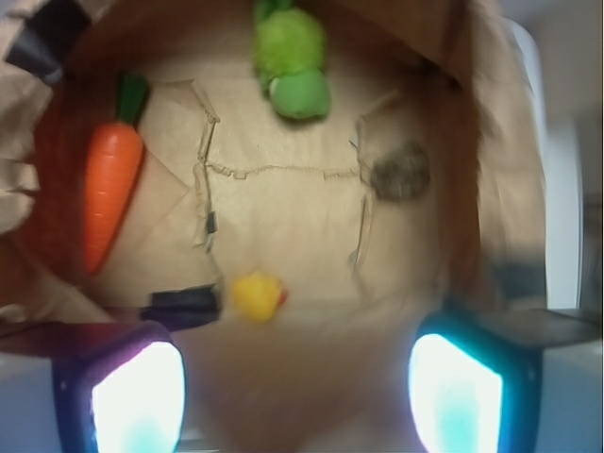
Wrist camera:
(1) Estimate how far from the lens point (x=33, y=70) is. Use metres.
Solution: 0.112 m.
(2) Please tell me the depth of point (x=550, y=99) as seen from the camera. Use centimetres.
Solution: 20.4 cm.
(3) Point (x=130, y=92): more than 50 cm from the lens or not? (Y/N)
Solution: N.
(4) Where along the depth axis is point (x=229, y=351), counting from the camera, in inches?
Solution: 8.2 in.
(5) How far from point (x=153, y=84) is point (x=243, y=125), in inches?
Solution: 2.6 in.
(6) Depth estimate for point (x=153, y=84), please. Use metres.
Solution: 0.205 m.
